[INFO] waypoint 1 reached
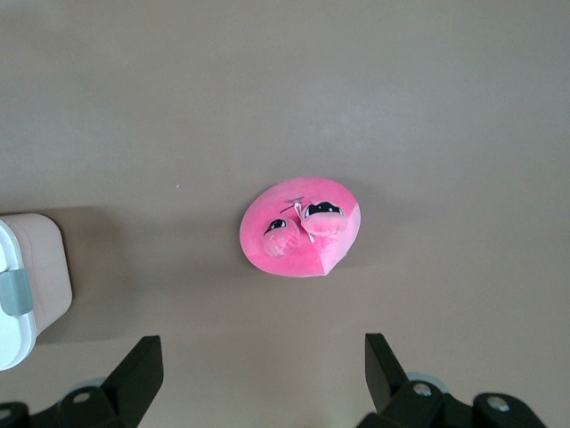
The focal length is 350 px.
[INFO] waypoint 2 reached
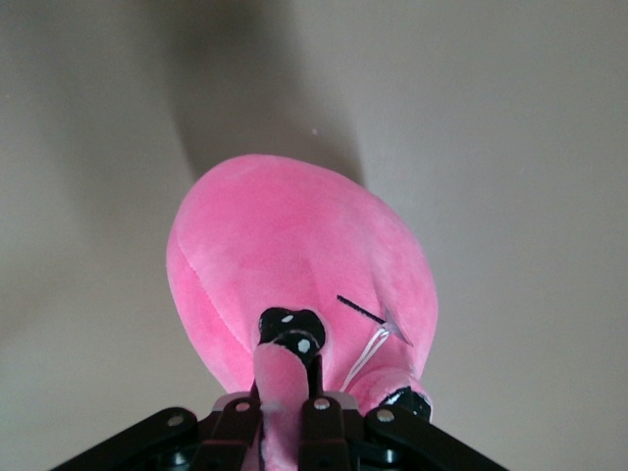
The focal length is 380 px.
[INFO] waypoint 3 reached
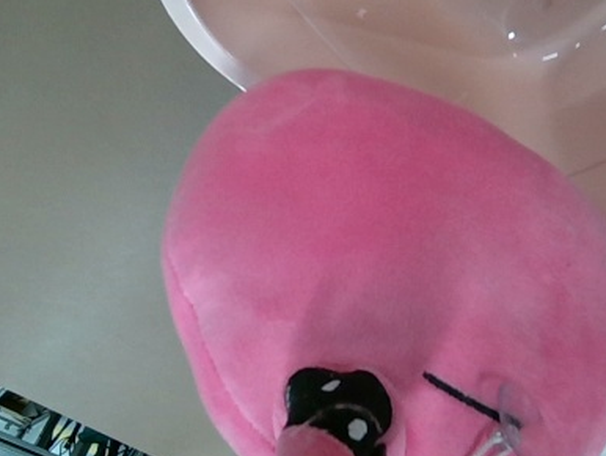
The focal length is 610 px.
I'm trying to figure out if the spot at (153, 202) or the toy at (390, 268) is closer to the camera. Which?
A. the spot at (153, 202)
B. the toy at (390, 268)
B.
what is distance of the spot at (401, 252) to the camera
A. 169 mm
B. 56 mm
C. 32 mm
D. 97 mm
A.
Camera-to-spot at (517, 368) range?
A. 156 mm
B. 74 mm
A.
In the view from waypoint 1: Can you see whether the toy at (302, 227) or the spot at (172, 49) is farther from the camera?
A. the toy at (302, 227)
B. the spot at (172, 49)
B.
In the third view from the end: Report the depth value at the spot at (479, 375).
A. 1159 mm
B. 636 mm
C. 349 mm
B.
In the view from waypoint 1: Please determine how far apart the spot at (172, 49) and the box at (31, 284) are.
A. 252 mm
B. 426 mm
B.
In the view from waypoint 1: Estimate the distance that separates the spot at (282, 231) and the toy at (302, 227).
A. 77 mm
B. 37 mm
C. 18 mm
B.
